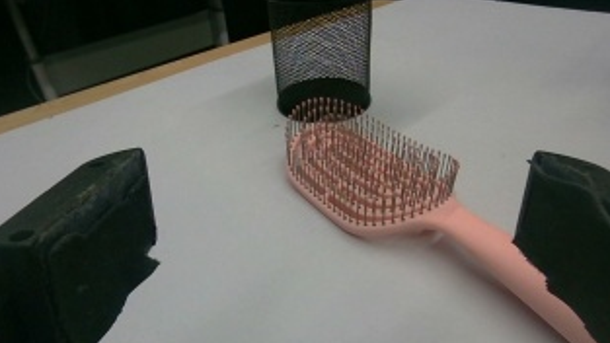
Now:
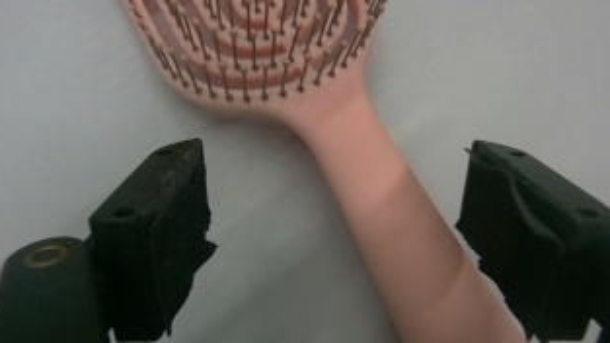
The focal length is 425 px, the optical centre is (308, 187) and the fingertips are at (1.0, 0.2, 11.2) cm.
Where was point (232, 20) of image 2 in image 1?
[380, 196]
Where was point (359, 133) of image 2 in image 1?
[469, 222]
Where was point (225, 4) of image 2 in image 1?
[374, 192]
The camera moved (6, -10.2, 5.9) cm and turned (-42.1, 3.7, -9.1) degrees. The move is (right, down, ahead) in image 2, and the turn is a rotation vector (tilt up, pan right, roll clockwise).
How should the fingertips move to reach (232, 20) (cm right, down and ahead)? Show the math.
In image 1: (380, 196)
Lens distortion: small
Without the rotation = (380, 196) rotated by (42.1, -3.7, 9.1) degrees = (396, -162)
Shift in y = -162 − 20 = -182 px
Pixels from centre = -162 − 187 = -349 px
Depth = (focal length × move down − pixels from centre × move ahead) / shift = (425 × (-10.2) − (-349) × 5.9) / (-182) = (-4335 − (-2059.1)) / (-182) = -2275.9 / (-182) = 12.5 cm
Right of the camera = (x − centre x) × depth / focal length = (232 − 308) × 12.5 / 425 = -2.2 cm
Down from the camera = (y − centre y) × depth / focal length = (20 − 187) × 12.5 / 425 = -4.9 cm
From the fingertips = (right, down, depth) − fingertips = (-2.2, -4.9, 12.5) − (1.0, 0.2, 11.2) = (-3.2, -5.1, 1.3) cm
If I closed now, would that point be between the fingertips? no
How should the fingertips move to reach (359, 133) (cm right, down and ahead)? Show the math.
In image 1: (469, 222)
Lens distortion: small
Without the rotation = (469, 222) rotated by (42.1, -3.7, 9.1) degrees = (489, -100)
Shift in y = -100 − 133 = -233 px
Pixels from centre = -100 − 187 = -287 px
Depth = (focal length × move down − pixels from centre × move ahead) / shift = (425 × (-10.2) − (-287) × 5.9) / (-233) = (-4335 − (-1693.3)) / (-233) = -2641.7 / (-233) = 11.3 cm
Right of the camera = (x − centre x) × depth / focal length = (359 − 308) × 11.3 / 425 = 1.4 cm
Down from the camera = (y − centre y) × depth / focal length = (133 − 187) × 11.3 / 425 = -1.4 cm
From the fingertips = (right, down, depth) − fingertips = (1.4, -1.4, 11.3) − (1.0, 0.2, 11.2) = (0.4, -1.6, 0.1) cm
If I closed now, would that point be between the fingertips? maybe
